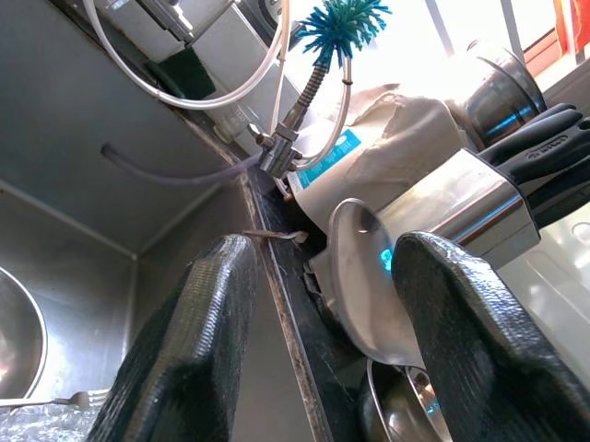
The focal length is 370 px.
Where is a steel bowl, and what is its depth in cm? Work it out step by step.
Pixel: (23, 333)
Edges: (23, 286), (23, 396)
Size in the image = 396 - 286 = 110 px
Actual size ≈ 9.8 cm
Depth = focal length * actual size / size in the image = 370 * 9.8 / 110 = 33.0 cm
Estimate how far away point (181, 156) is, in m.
0.491
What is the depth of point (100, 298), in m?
0.467
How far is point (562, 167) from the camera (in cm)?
35.5
